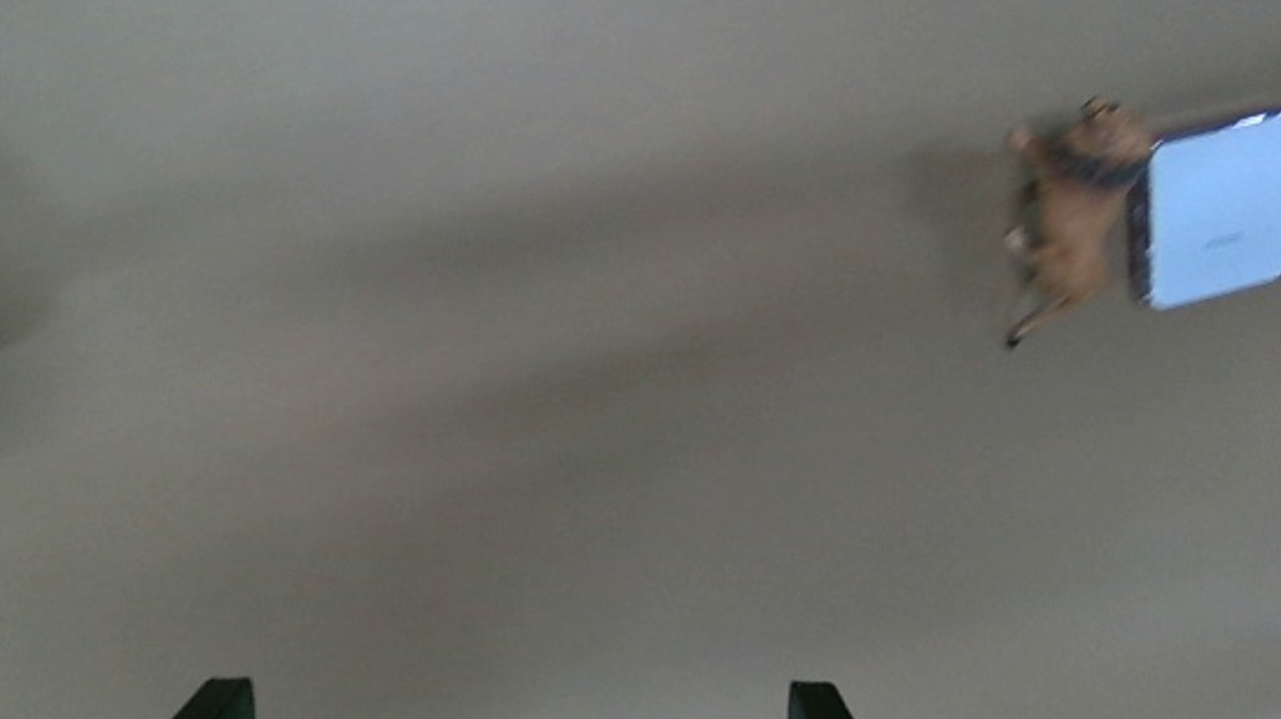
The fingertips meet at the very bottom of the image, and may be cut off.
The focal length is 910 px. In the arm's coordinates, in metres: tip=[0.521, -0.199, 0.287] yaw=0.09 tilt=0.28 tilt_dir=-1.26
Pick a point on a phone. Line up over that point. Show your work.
Phone: pixel (1214, 197)
Where the gripper would land: (519, 272)
Error right in the image ~ 0.340 m
Error up in the image ~ 0.031 m
Image right, in the arm's axes = (cos(yaw), sin(yaw)) = (cos(0.09), sin(0.09)) = (0.996, 0.090)
Image up, in the arm's axes = (-sin(yaw), cos(yaw)) = (-0.090, 0.996)
Move = error right * image right + error up * image up = 0.340 * (0.996, 0.090) + 0.031 * (-0.090, 0.996) = (0.336, 0.061) m
New position = tip + move = (0.521, -0.199) + (0.336, 0.061) = (0.857, -0.138) m
Distance to move = sqrt(0.336**2 + 0.061**2) = 0.341 m
Lined up already (within 0.02 m)? 0.341 >= 0.02, so no
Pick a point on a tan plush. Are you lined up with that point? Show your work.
Tan plush: pixel (1083, 169)
Where the gripper would land: (519, 272)
Error right in the image ~ 0.278 m
Error up in the image ~ 0.043 m
Image right, in the arm's axes = (cos(yaw), sin(yaw)) = (cos(0.09), sin(0.09)) = (0.996, 0.090)
Image up, in the arm's axes = (-sin(yaw), cos(yaw)) = (-0.090, 0.996)
Move = error right * image right + error up * image up = 0.278 * (0.996, 0.090) + 0.043 * (-0.090, 0.996) = (0.273, 0.068) m
New position = tip + move = (0.521, -0.199) + (0.273, 0.068) = (0.794, -0.131) m
Distance to move = sqrt(0.273**2 + 0.068**2) = 0.281 m
Lined up (within 0.02 m)? 0.281 >= 0.02, so no
